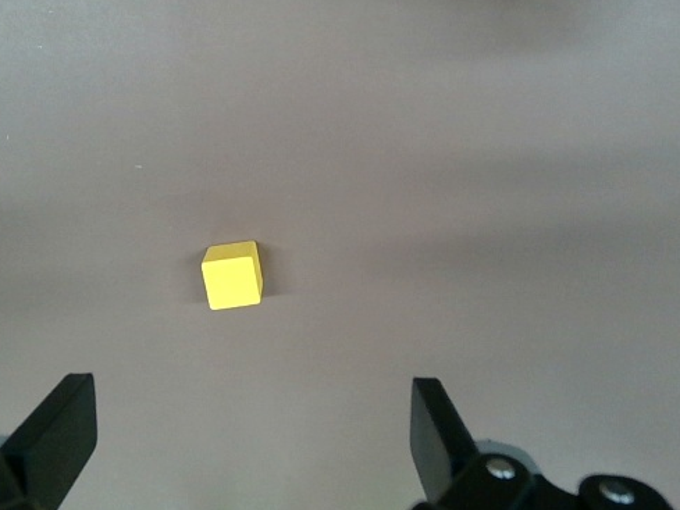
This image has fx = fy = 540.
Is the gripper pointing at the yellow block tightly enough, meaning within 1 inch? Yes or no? No.
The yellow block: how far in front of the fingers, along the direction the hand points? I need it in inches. 13.0
